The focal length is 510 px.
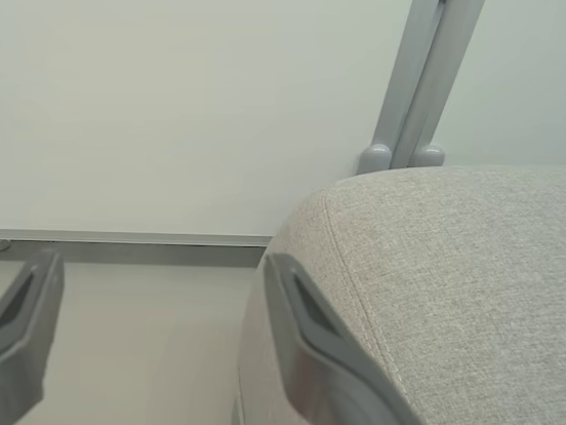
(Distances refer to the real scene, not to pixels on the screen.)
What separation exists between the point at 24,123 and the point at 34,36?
0.117 meters

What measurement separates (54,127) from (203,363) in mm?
369

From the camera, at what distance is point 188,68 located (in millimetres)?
613

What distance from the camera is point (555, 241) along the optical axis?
35.2cm

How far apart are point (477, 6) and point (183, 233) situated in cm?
46.1

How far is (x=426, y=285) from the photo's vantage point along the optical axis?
0.322 m

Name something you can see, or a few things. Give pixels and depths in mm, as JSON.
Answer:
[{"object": "seat", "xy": [565, 351], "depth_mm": 278}]

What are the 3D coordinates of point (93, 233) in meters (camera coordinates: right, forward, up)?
(-0.282, 0.722, -0.032)

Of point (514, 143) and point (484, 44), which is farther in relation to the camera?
point (514, 143)

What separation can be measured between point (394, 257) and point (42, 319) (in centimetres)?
28.3

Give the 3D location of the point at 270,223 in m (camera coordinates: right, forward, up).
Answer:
(-0.020, 0.769, -0.017)

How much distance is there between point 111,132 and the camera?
638 millimetres

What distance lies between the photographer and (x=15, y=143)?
617 mm

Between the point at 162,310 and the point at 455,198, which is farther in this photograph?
the point at 162,310

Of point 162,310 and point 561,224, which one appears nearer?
point 561,224

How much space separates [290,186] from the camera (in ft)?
2.424

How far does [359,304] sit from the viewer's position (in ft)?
1.066

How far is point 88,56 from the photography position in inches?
22.74
